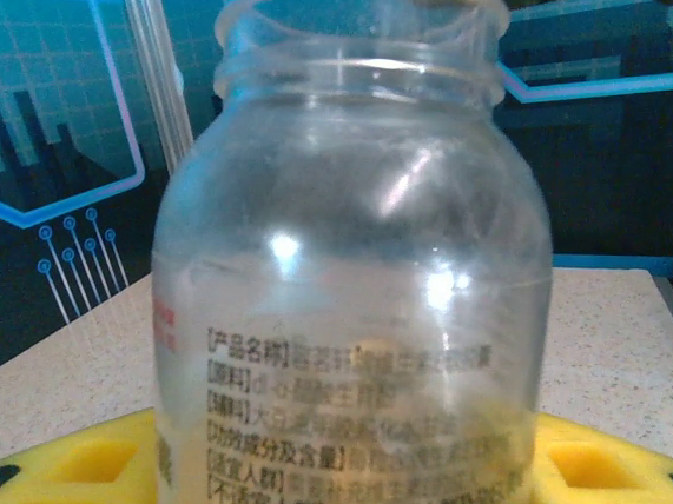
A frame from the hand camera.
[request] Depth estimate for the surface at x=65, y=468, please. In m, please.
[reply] 0.06m.
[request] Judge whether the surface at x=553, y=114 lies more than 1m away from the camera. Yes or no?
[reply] No
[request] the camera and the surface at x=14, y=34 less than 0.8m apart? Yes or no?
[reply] Yes
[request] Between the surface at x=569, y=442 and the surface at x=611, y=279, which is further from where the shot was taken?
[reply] The surface at x=611, y=279 sits farther back.
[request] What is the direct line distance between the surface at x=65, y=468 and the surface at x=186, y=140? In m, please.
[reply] That's roughly 0.76m.
